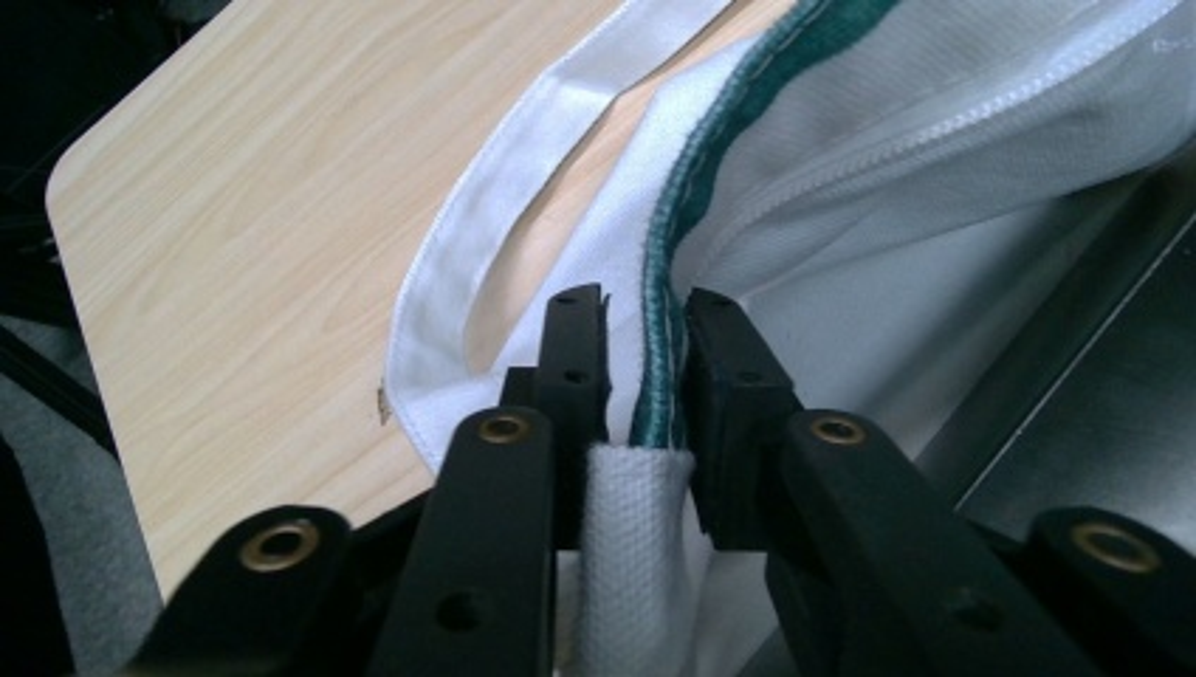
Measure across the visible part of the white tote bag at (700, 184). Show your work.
Actual size ≈ 16.7 cm
Opposite edges: (560, 66), (956, 401)
Apparent size = √((956 − 560)² + (401 − 66)²) = 519 px
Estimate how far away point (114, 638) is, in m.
0.961
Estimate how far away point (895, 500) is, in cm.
6.2
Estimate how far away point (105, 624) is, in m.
0.972
